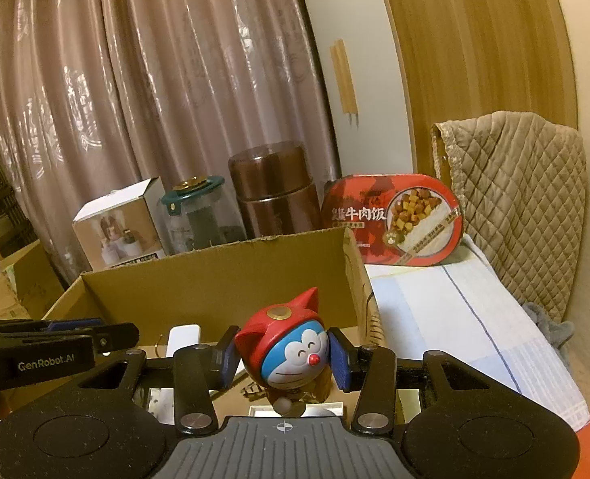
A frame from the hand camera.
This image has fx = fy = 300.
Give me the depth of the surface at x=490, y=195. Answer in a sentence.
The distance between the lens and the surface at x=490, y=195 is 452 millimetres.
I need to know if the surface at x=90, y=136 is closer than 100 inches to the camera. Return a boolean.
true
